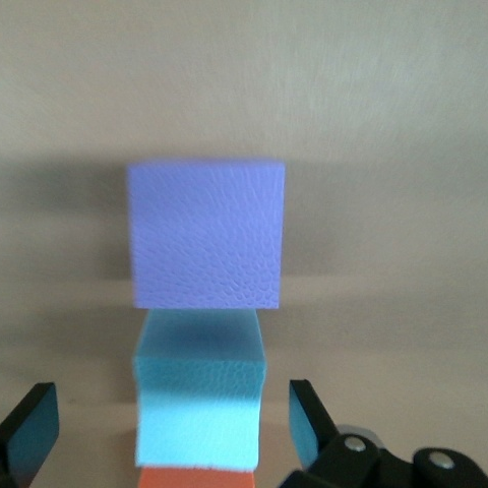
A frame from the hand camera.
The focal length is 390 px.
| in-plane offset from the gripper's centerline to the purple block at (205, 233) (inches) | right: 0.5, up: 2.6 |
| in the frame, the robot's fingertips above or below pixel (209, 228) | below |
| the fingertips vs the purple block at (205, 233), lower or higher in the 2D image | lower |
